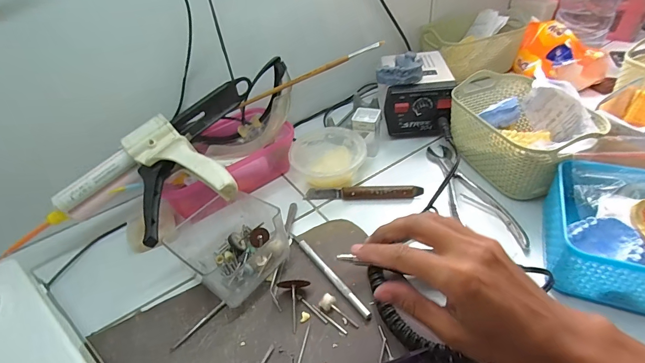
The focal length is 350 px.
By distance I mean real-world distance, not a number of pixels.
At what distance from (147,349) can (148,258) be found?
141 mm

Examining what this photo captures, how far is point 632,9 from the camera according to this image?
671mm

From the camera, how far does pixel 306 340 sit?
324 mm

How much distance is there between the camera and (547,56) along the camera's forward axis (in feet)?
1.977

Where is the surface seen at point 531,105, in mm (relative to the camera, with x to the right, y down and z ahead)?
(280, -102, 473)

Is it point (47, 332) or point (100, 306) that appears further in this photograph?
point (100, 306)

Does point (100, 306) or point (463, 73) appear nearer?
point (100, 306)

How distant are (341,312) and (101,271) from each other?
0.290 meters

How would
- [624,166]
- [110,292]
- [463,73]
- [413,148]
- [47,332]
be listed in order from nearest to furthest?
[47,332], [624,166], [110,292], [413,148], [463,73]

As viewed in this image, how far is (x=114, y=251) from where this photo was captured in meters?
0.441

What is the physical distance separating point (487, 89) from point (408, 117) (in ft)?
0.376

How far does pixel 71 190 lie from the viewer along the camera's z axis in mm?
384

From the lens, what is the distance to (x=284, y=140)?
0.484 m

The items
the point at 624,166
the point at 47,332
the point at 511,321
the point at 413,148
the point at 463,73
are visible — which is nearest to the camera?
the point at 511,321

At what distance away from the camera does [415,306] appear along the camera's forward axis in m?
0.253

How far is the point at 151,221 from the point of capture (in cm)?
36.4

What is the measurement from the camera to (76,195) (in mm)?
388

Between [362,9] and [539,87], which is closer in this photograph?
[539,87]

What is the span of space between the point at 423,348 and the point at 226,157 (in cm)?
30.9

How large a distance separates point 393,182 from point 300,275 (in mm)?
207

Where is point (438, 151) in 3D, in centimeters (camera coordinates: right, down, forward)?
(16.6, -4.2, 50.5)

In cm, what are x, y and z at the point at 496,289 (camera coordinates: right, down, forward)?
(11.1, 6.9, 22.6)

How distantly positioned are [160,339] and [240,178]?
20.0cm
